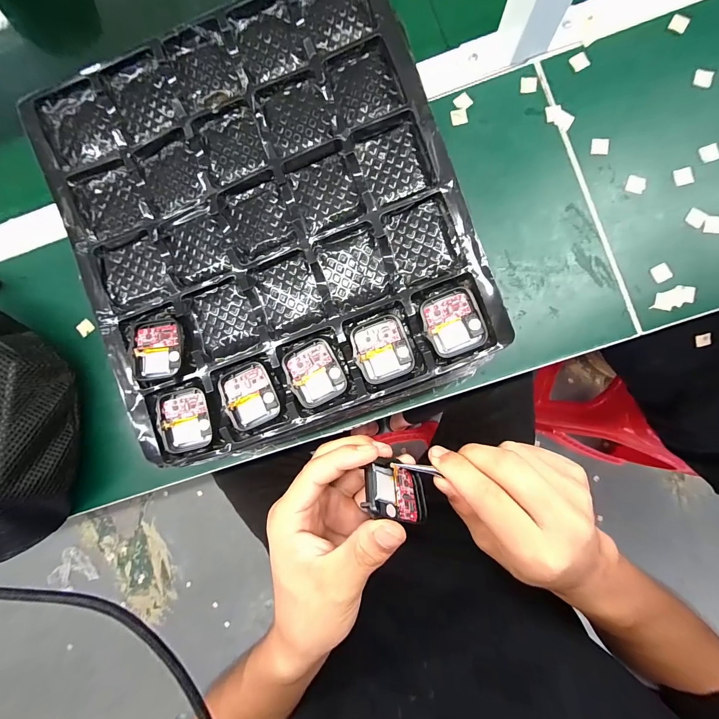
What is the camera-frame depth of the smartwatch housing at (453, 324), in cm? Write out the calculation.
Edges: (443, 294), (465, 353)
True size across the line of sight ~ 4.2 cm
Size in the image = sqrt((465 - 443)**2 + (353 - 294)**2) = 63 px
Focal length ~ 320 px
Distance from the camera = focal length * true size / size in the image = 320 * 4.2 / 63 = 21.3 cm
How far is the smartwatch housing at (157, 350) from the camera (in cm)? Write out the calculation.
Edges: (158, 321), (158, 380)
True size across the line of sight ~ 4.2 cm
Size in the image = 380 - 321 = 59 px
Distance from the camera = focal length * true size / size in the image = 320 * 4.2 / 59 = 22.8 cm
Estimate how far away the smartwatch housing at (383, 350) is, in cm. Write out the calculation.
Edges: (371, 322), (392, 379)
True size across the line of sight ~ 4.2 cm
Size in the image = sqrt((392 - 371)**2 + (379 - 322)**2) = 61 px
Distance from the camera = focal length * true size / size in the image = 320 * 4.2 / 61 = 22.0 cm
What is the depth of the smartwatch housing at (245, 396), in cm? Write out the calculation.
Edges: (239, 370), (263, 424)
True size across the line of sight ~ 4.2 cm
Size in the image = sqrt((263 - 239)**2 + (424 - 370)**2) = 59 px
Distance from the camera = focal length * true size / size in the image = 320 * 4.2 / 59 = 22.8 cm
